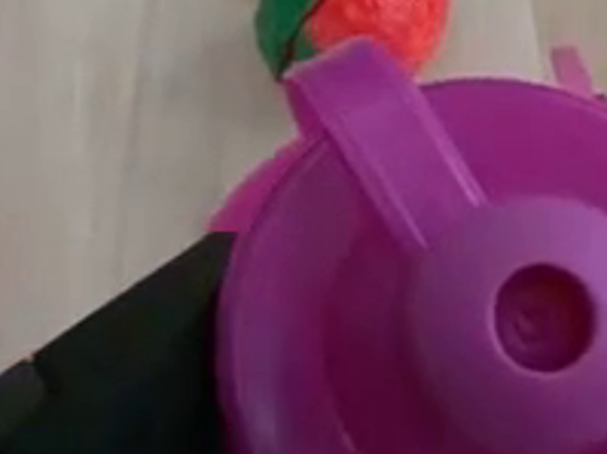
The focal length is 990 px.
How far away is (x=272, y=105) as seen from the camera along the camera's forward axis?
0.895ft

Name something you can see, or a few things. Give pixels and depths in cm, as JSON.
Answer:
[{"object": "small red tomato", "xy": [355, 1], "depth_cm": 23.5}]

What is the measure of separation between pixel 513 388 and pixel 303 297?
0.020m

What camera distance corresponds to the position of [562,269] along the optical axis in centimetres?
7.6

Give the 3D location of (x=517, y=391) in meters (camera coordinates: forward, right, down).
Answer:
(0.075, 0.016, 0.012)

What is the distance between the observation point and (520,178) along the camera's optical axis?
0.085m

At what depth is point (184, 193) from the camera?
270 millimetres

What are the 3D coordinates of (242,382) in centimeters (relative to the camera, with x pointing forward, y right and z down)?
(8.5, -0.5, 1.3)

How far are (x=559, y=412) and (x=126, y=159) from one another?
0.689ft

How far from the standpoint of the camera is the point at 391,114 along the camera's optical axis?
0.083 meters

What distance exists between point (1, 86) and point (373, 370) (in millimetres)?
220

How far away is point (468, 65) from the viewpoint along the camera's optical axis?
0.272 meters

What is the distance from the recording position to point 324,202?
0.282 feet

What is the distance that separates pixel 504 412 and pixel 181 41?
0.218 meters

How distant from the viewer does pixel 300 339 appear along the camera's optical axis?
85 mm
